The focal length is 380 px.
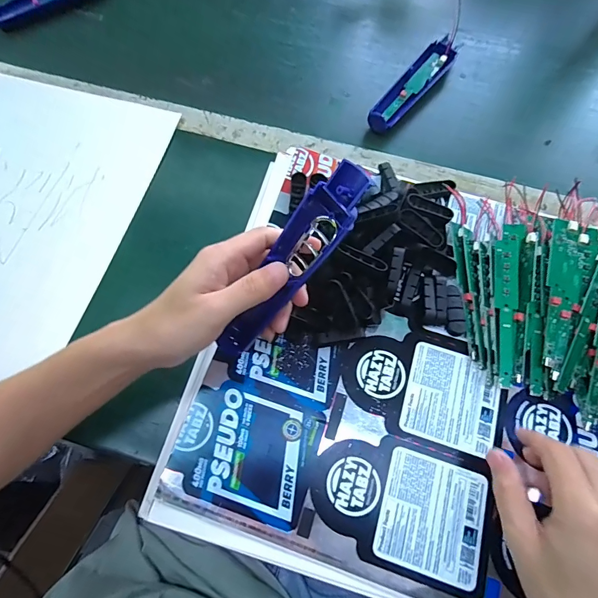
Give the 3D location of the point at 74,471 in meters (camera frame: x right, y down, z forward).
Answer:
(-0.359, 0.276, 0.595)

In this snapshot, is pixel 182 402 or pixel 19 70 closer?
pixel 182 402

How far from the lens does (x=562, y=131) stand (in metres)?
0.474

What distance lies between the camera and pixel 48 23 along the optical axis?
0.521m

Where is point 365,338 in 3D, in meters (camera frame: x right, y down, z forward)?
(0.061, 0.037, 0.356)

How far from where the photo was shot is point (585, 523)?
229 millimetres

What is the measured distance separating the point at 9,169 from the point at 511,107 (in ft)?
1.993

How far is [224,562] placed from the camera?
42.1 cm

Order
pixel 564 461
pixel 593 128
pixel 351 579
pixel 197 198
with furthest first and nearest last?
pixel 593 128, pixel 197 198, pixel 351 579, pixel 564 461

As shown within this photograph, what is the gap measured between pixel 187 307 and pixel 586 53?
2.042 ft

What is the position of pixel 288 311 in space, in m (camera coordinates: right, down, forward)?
(-0.009, 0.010, 0.304)

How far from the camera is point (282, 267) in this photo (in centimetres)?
26.4

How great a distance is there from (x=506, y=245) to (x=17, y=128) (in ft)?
1.825

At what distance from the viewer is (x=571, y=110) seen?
0.488 metres

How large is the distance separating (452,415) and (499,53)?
48.6 centimetres

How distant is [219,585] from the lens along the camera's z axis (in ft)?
1.340

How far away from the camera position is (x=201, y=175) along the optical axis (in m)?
0.421

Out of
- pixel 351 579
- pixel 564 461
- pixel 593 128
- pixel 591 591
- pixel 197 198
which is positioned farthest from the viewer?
pixel 593 128

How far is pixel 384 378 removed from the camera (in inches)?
13.57

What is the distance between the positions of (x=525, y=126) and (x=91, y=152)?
1.711ft

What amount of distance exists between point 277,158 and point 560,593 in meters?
0.419

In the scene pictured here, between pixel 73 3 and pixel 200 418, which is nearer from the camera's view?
pixel 200 418

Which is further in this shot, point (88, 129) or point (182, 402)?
point (88, 129)
